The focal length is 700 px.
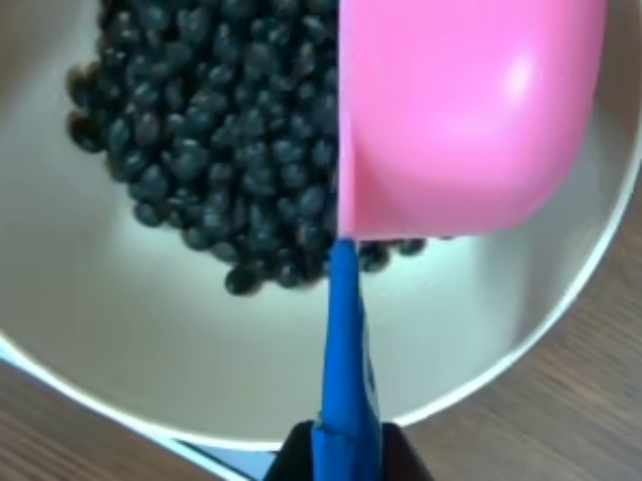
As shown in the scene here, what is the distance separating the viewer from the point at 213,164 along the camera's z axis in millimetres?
202

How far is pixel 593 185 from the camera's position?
0.489 feet

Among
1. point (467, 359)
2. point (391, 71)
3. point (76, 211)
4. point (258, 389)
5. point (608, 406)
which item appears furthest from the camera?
point (608, 406)

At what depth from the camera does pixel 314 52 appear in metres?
0.183

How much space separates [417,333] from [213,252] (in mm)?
68

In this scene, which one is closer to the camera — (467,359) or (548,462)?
(467,359)

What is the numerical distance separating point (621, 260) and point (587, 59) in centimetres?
16.8

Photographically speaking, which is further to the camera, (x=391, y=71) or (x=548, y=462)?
(x=548, y=462)

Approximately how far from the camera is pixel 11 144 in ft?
0.625

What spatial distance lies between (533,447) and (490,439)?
17 mm

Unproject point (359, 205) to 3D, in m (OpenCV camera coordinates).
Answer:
(0.006, -0.006, 0.109)

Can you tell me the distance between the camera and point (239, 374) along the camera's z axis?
0.615ft

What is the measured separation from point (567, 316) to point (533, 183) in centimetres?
16.5

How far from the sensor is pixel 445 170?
10.4 cm

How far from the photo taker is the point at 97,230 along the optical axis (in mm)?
207

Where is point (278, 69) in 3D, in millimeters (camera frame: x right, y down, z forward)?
(-11, -46, 184)

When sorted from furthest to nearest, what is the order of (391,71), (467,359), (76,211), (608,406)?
(608,406), (76,211), (467,359), (391,71)

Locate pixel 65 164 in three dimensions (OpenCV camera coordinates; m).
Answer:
(-0.074, -0.022, 0.204)

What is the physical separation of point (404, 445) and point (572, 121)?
0.054 meters

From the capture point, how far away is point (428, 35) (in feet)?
0.318

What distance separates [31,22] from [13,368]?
0.522 ft

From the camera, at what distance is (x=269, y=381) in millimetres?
185
